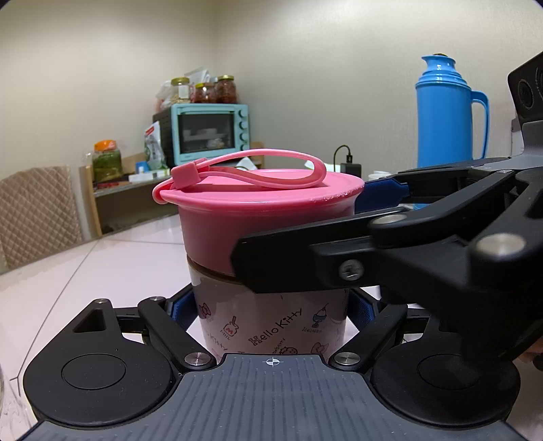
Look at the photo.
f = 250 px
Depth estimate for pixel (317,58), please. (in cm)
94.4 cm

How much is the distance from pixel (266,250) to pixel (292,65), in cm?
122.2 cm

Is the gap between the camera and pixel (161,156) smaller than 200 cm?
Yes

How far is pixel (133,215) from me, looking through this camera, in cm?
112.5 cm

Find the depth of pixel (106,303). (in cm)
8.4 cm

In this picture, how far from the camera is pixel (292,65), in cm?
103.1 cm

